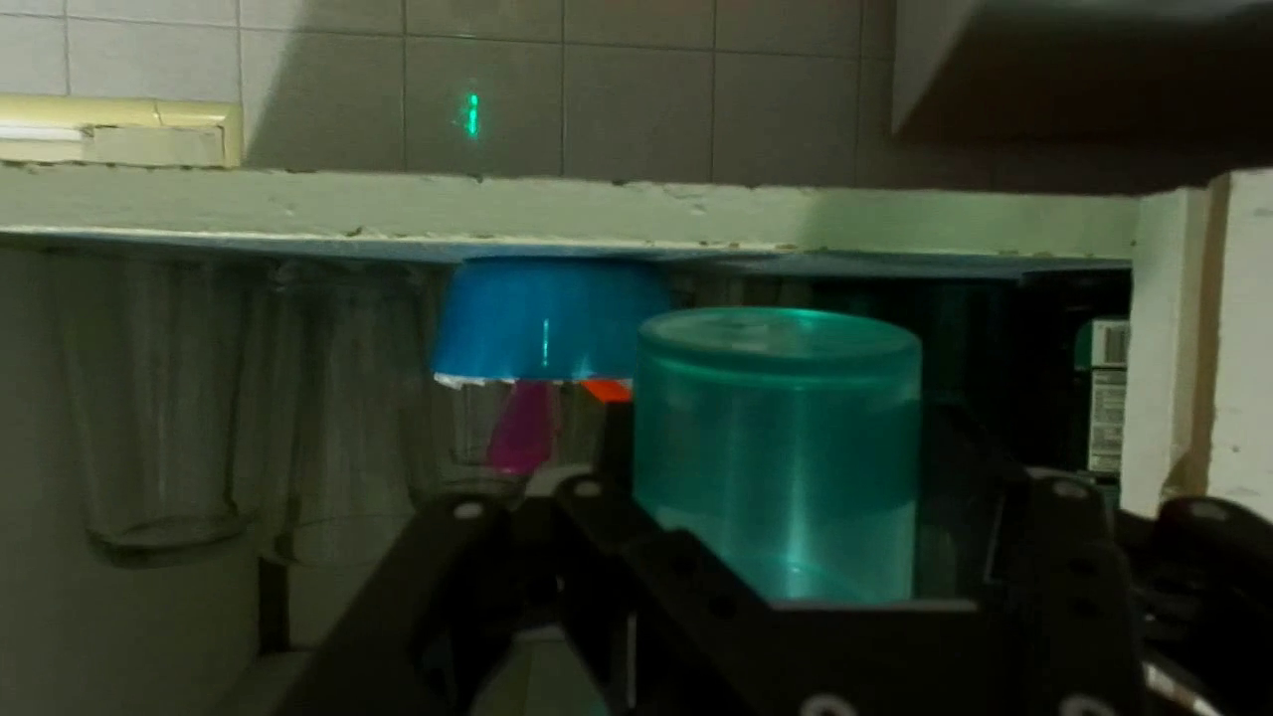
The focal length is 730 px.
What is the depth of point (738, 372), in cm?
13.4
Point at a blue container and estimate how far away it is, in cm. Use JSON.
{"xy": [776, 391], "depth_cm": 13.3}
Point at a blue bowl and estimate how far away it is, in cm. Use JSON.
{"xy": [545, 316], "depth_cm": 28.4}
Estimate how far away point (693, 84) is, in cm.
50.9
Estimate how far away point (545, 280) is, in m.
0.288
